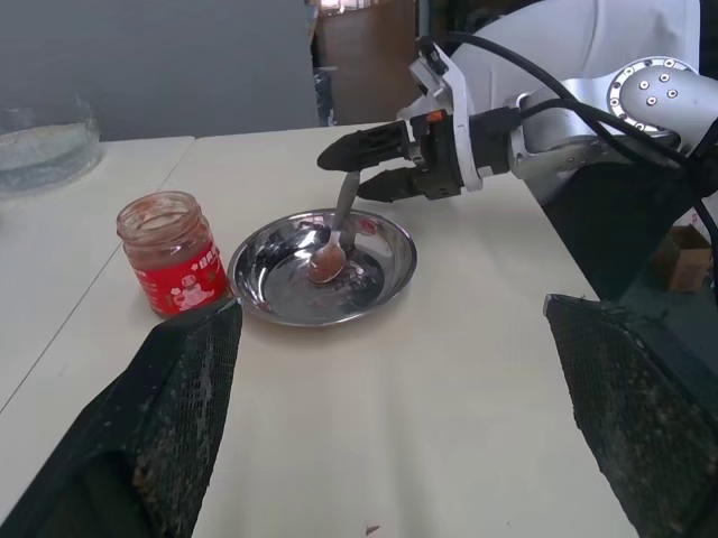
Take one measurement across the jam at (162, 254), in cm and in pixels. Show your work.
True size: about 5.6 cm
Edge pixels: (132, 266), (213, 235)
Size in pixels = sqrt((213 - 132)^2 + (266 - 235)^2) = 87 px
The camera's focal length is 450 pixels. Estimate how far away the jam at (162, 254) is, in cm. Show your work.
Depth = focal length * true size / size in pixels = 450 * 5.6 / 87 = 29.0 cm
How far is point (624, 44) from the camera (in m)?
0.582
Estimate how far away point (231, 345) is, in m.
0.093
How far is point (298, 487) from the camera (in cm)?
21.9
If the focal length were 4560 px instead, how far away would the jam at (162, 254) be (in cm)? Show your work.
Depth = focal length * true size / size in pixels = 4560 * 5.6 / 87 = 293.5 cm
